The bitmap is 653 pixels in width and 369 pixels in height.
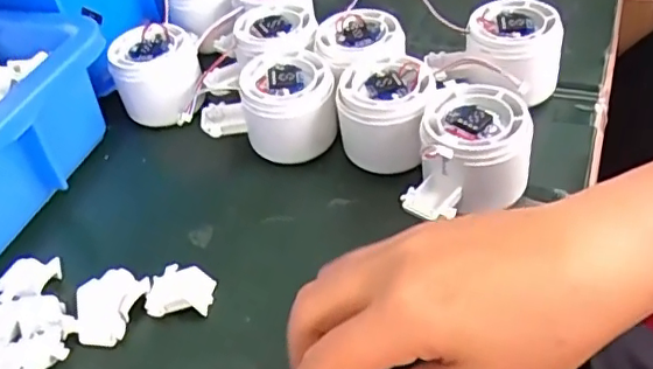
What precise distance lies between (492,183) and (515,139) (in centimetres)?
2.6

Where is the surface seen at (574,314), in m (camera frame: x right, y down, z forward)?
(0.085, 0.045, 0.226)

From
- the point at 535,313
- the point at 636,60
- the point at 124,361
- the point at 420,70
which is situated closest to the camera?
the point at 535,313

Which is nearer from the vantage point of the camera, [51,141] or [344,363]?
[344,363]

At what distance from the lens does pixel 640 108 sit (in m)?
0.961

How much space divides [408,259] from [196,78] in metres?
0.251

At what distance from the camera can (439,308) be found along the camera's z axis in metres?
0.228

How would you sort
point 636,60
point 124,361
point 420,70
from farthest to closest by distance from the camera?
point 636,60
point 420,70
point 124,361

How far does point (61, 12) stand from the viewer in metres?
0.421

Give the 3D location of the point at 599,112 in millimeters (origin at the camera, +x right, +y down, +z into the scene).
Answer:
(172, -45, 415)

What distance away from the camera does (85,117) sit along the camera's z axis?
0.429 m

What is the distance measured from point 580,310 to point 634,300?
0.073 feet

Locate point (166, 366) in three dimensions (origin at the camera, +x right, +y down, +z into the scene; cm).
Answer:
(-7.9, 8.9, 32.4)

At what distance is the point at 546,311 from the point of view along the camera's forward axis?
225 mm

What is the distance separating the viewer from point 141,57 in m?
0.435

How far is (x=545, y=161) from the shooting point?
0.384 meters

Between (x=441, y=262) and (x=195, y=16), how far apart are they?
1.060 feet

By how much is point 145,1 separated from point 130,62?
0.092 m

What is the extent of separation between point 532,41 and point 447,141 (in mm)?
102

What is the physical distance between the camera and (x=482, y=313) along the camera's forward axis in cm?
22.6

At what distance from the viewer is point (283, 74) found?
0.399m

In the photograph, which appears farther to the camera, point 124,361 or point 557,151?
point 557,151
